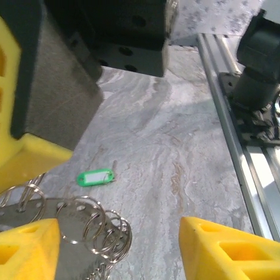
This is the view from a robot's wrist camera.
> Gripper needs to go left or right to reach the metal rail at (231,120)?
Should be right.
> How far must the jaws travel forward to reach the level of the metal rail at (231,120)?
The metal rail at (231,120): 0.308 meters.
